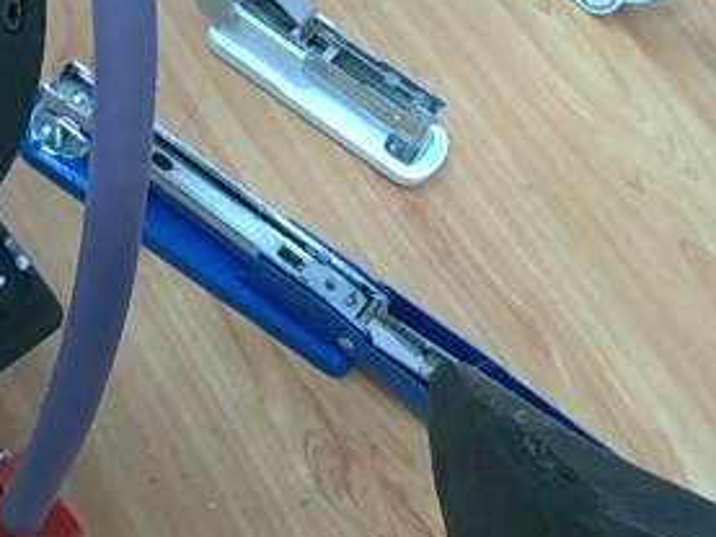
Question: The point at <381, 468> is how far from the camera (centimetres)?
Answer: 34.6 centimetres

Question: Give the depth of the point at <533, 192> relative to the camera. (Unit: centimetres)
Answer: 41.0 centimetres

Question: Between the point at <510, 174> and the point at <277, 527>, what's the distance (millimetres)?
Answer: 171 millimetres

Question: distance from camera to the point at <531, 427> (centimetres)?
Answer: 11.9 centimetres

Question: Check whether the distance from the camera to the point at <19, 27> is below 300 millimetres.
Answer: yep

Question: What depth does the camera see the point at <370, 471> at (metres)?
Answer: 0.344 metres

